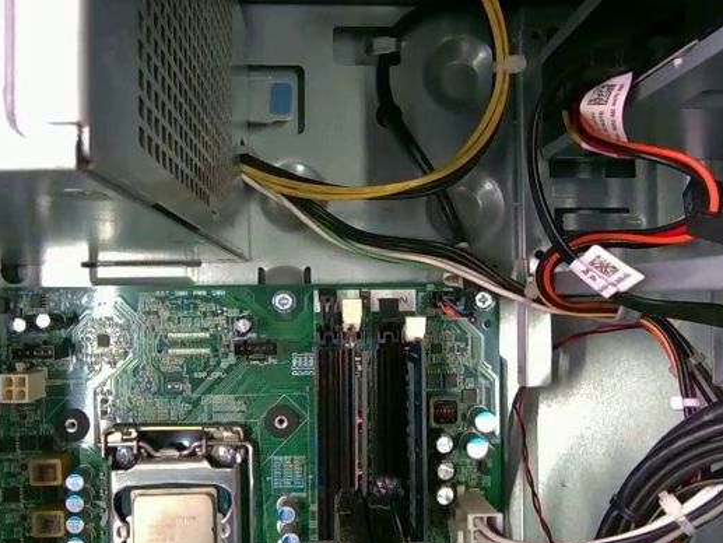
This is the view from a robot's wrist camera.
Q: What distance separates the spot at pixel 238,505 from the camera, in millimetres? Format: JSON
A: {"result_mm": 190}
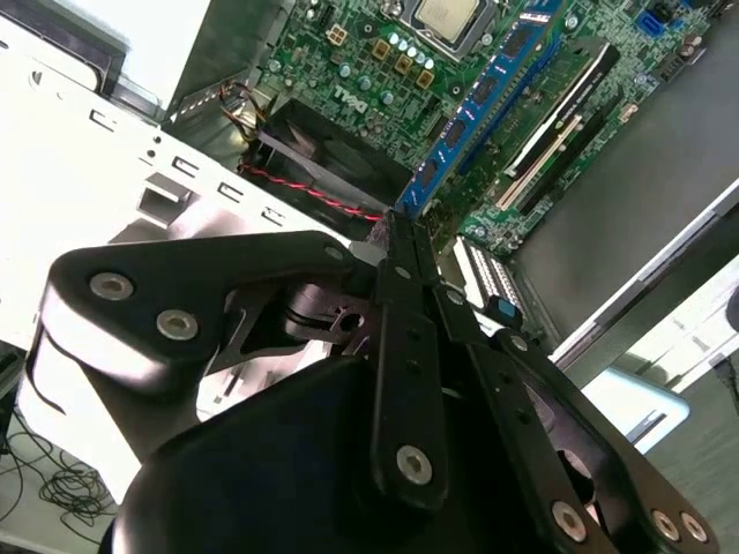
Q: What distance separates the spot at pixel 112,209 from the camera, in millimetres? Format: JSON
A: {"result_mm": 392}
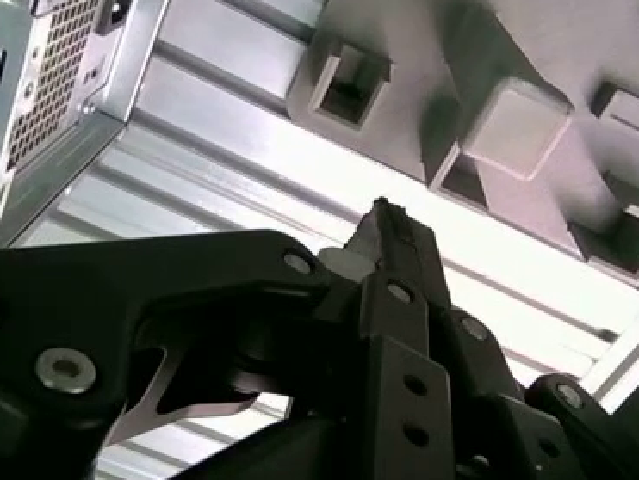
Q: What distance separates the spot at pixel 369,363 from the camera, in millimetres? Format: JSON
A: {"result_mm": 93}
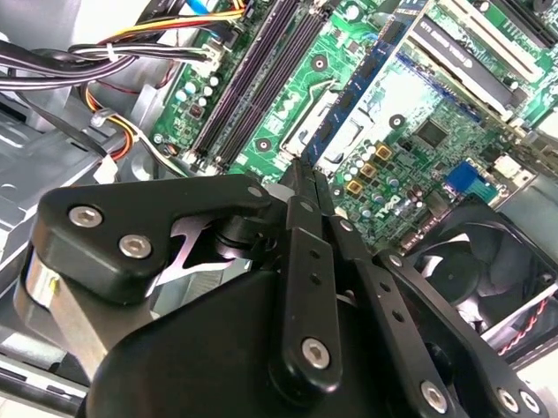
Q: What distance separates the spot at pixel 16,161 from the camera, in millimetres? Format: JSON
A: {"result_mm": 186}
